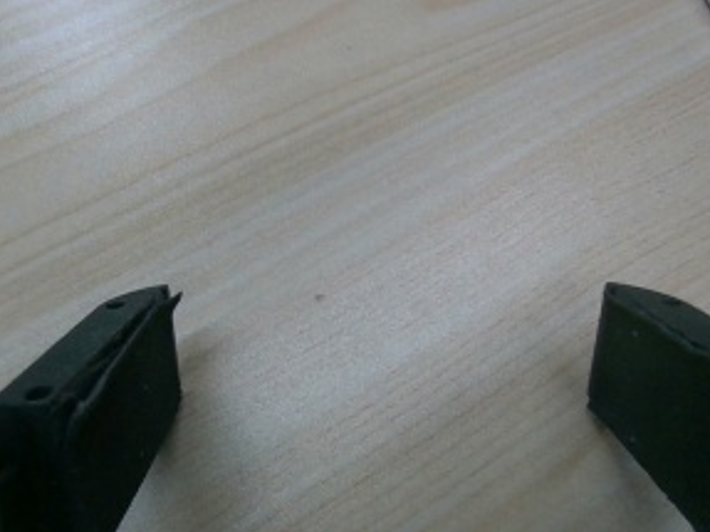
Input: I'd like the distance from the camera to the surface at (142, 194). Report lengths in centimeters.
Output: About 12 cm.
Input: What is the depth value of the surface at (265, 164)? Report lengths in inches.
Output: About 5 in.
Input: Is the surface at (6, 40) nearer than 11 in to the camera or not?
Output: Yes.
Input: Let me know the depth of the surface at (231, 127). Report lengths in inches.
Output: About 5 in.
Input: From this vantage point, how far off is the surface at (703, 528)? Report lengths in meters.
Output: About 0.06 m.
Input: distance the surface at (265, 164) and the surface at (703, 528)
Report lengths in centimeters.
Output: About 10 cm.
